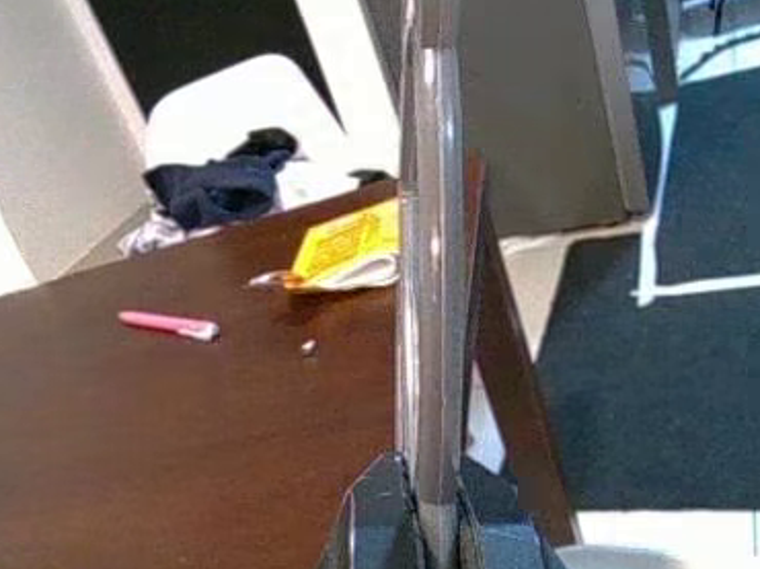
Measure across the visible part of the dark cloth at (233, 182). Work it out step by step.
Physical size ≈ 16.8 cm
Edges: (162, 208), (282, 165)
Size in the image = sqrt((282 - 162)^2 + (208 - 165)^2) = 127 px
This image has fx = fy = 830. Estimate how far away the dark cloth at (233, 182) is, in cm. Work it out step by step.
Distance from the camera = focal length * physical size / size in the image = 830 * 16.8 / 127 = 109.8 cm
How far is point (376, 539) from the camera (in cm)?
8.4
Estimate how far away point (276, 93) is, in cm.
119.8
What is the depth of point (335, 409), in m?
0.463
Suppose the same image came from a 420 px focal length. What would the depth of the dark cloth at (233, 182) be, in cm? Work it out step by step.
Distance from the camera = focal length * physical size / size in the image = 420 * 16.8 / 127 = 55.6 cm
